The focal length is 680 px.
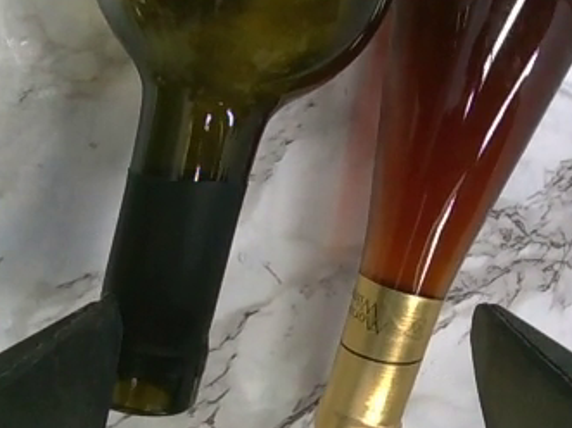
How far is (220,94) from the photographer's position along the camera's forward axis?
0.151m

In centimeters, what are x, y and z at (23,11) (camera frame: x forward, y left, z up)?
(18.5, 7.0, 5.4)

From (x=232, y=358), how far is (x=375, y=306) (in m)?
0.056

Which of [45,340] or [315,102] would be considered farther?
[315,102]

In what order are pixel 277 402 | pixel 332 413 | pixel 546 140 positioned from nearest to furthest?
pixel 332 413, pixel 277 402, pixel 546 140

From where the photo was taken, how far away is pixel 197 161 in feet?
0.504

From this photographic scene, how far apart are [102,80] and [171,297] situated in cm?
7.7

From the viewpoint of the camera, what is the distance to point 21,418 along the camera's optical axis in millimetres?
101

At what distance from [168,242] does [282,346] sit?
4.13 inches

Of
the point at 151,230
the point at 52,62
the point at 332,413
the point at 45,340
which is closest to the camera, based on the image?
the point at 45,340

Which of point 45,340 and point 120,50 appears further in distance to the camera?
point 120,50

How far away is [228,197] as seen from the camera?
16.1cm

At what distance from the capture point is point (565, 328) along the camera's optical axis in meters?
0.333

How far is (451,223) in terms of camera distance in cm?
21.0

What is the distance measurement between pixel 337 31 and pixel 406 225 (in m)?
0.078

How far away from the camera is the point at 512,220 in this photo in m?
0.297

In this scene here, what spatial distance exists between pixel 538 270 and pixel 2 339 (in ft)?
0.759

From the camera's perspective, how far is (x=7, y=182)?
0.627 feet

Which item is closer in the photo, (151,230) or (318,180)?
(151,230)

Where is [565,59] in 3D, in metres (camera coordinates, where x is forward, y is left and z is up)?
(0.208, -0.088, 0.048)

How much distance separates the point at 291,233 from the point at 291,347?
1.71 inches

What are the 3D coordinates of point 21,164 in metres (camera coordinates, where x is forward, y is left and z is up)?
(0.192, 0.073, 0.014)

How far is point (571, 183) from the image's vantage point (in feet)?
1.030
